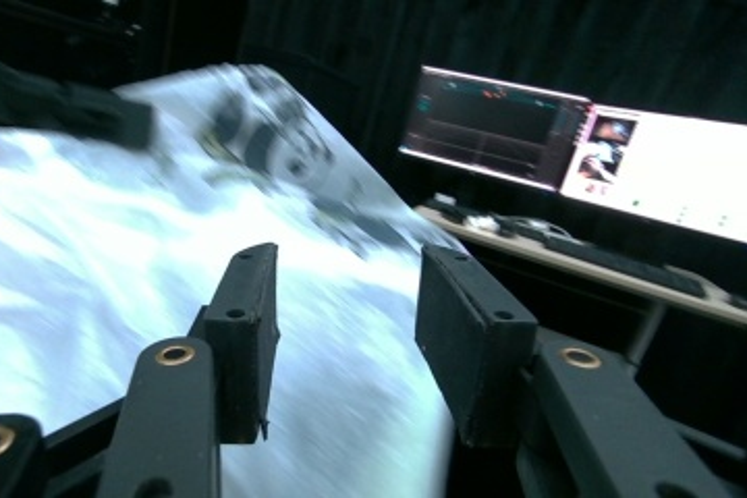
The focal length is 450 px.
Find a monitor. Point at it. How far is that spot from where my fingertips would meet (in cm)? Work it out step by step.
Where the fingertips would meet: at (344, 275), depth ≈ 11.2 cm
Monitor: at (490, 127), depth ≈ 169.2 cm
Forward = object depth - fingertip depth = 169.2 - 11.2 = 158.0 cm
Right of the fingertips ≈ 67.7 cm
Down from the fingertips ≈ -46.2 cm
Total distance = sqrt(forward^2 + right^2 + down^2) = sqrt(158.0^2 + 67.7^2 + (-46.2)^2) = 178.0 cm
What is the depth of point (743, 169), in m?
1.33
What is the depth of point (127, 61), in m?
1.41
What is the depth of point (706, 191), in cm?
138.9
